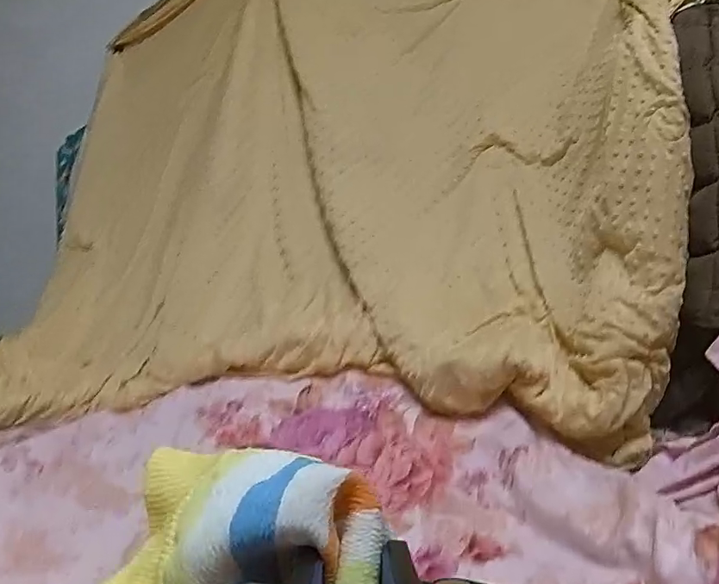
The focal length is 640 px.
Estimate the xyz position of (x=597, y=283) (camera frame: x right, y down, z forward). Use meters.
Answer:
(0.314, -0.018, 0.809)

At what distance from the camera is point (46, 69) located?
1439 millimetres

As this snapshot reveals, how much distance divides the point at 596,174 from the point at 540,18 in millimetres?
464

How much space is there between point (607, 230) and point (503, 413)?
290 millimetres

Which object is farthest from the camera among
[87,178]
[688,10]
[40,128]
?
[40,128]

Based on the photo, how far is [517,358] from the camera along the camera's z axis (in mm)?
744

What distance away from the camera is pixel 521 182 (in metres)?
1.05

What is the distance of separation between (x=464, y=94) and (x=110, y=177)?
2.401ft

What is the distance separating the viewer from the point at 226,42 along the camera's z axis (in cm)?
126.2

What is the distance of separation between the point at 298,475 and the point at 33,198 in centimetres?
156.5

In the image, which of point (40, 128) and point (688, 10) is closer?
point (688, 10)

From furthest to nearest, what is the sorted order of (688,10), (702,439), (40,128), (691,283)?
1. (40,128)
2. (688,10)
3. (691,283)
4. (702,439)

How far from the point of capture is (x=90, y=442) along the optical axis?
0.77 metres

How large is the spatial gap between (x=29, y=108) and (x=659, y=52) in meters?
1.42

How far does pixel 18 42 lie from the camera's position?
1.45m

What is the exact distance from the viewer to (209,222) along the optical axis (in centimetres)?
105.2

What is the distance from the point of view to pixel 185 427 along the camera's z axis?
799mm

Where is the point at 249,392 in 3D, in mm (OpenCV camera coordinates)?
(-149, 134, 853)

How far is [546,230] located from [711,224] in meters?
0.30

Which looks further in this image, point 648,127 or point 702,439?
point 648,127

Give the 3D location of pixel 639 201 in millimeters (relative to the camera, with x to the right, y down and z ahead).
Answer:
(360, -128, 773)

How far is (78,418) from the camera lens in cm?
80.2

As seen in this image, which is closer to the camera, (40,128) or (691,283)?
(691,283)
